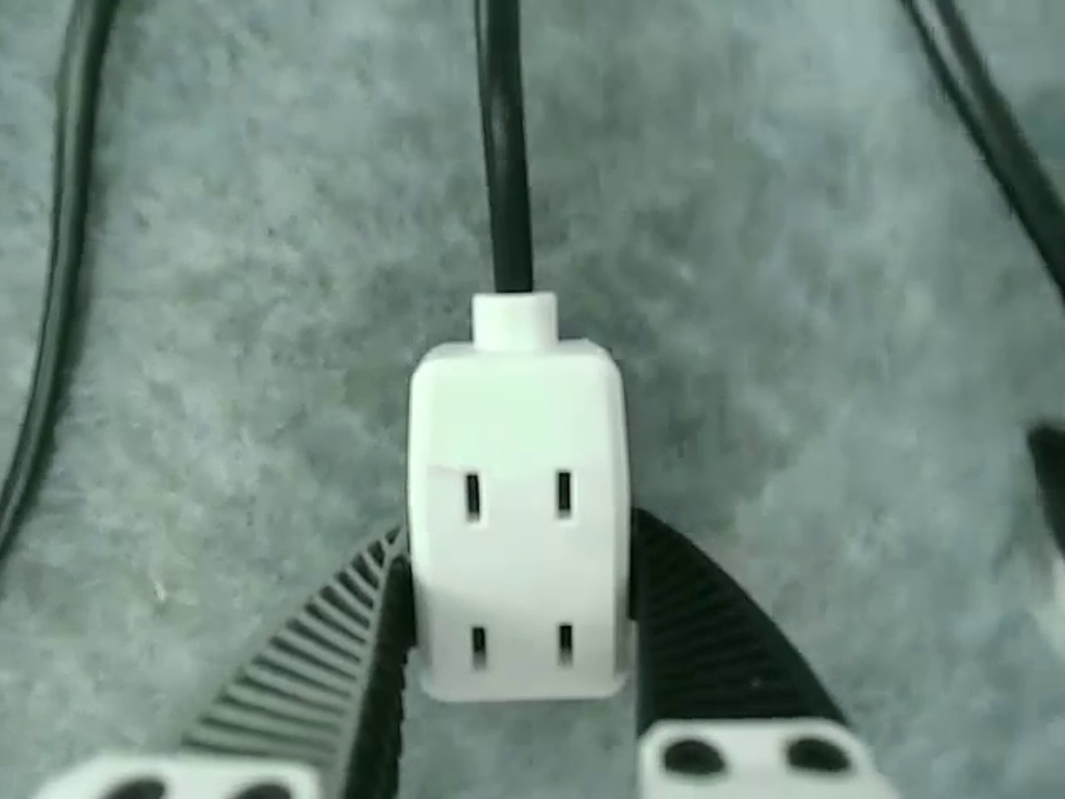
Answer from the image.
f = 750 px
**Before I do anything, I need to know how wide the white plug seen at (520, 445) is. A rough figure will do.**
I'd estimate 3 centimetres.

**What's the camera depth reading for the white plug seen at (520, 445)? A rough figure will do.**
Approximately 9 centimetres.

**Give me a length estimate for the white plug seen at (520, 445). A rough figure will do.**
5 centimetres.

